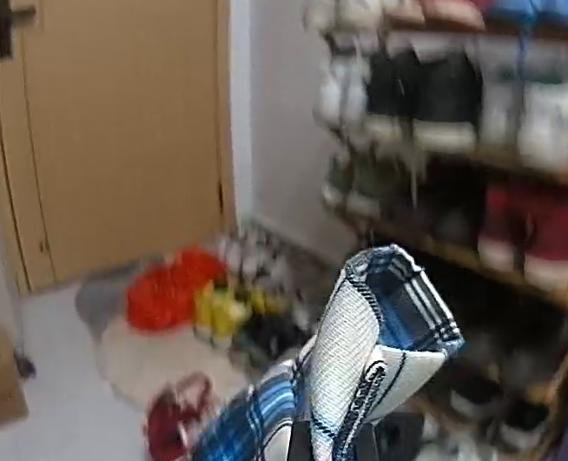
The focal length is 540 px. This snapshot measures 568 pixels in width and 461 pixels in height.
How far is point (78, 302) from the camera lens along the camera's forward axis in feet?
5.288

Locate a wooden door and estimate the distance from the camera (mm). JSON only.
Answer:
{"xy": [109, 27], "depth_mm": 1496}

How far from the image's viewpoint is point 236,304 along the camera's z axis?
4.419 feet

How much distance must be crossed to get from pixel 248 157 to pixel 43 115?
726 millimetres

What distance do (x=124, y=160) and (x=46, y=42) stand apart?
459 millimetres

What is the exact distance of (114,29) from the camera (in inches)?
59.32

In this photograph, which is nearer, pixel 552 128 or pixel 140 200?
pixel 552 128

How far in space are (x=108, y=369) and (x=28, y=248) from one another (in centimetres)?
54.4

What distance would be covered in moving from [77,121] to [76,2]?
0.368 m

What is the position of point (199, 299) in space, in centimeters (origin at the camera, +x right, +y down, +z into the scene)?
(-22.1, 17.7, 137.8)

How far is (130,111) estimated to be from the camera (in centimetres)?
161.8

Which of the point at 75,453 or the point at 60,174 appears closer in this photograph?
the point at 75,453

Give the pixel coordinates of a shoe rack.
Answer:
(492, 183)

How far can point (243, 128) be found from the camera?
1839 millimetres

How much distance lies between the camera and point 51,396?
1.195 metres

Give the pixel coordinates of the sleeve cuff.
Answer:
(387,331)

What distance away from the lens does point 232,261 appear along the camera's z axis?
1594mm

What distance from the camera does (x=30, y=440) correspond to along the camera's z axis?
105.0cm

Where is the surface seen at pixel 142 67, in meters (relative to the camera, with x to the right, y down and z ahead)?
(-0.449, -0.518, 1.597)

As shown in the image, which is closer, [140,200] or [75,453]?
[75,453]
